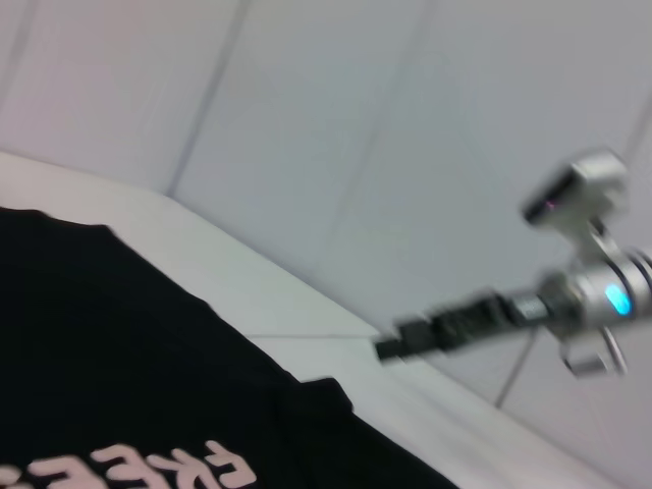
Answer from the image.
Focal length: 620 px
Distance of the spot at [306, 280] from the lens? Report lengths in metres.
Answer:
Somewhere near 1.103 m.
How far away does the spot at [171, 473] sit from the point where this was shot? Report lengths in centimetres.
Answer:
Looks like 38.7 cm.
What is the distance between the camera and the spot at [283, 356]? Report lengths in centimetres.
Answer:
Looks like 69.6 cm.
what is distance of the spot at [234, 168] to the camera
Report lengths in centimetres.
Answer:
Somewhere near 119.7 cm.
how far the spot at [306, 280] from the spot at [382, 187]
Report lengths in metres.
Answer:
approx 0.214 m
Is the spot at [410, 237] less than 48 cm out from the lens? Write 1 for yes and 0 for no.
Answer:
0
